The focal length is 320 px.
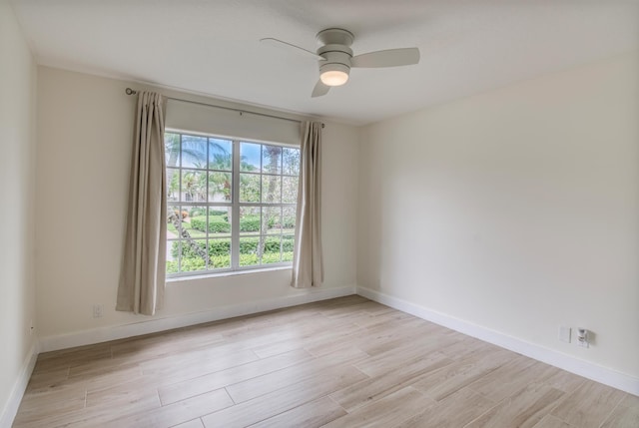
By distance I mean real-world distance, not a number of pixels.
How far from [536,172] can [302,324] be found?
2.73m

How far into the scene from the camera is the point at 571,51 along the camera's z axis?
2.30 meters

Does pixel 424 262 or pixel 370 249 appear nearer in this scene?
pixel 424 262

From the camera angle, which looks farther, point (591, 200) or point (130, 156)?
point (130, 156)

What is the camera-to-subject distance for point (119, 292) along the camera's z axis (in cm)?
301

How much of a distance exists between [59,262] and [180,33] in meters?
2.22

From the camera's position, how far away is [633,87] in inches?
90.1

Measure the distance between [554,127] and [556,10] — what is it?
1133mm

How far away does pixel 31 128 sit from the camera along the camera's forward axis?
2.51 metres

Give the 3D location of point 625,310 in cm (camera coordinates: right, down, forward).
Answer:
(224, 71, 233)

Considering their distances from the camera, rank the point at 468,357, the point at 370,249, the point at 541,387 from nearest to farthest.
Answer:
the point at 541,387, the point at 468,357, the point at 370,249

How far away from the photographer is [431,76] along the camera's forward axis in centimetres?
280

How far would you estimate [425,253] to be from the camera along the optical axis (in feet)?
12.3

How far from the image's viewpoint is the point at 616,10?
184 centimetres

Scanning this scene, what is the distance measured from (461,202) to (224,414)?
289cm

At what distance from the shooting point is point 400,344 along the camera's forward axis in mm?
3043

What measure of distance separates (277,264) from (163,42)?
2687mm

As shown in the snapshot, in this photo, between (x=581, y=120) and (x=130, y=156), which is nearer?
(x=581, y=120)

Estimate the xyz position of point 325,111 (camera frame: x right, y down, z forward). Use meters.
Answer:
(0.08, -1.29, 3.98)

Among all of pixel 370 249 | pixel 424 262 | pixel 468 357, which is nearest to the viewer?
pixel 468 357

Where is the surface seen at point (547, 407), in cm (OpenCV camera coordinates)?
(153, 130, 213)

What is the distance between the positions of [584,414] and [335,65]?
2816mm

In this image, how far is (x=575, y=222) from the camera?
101 inches
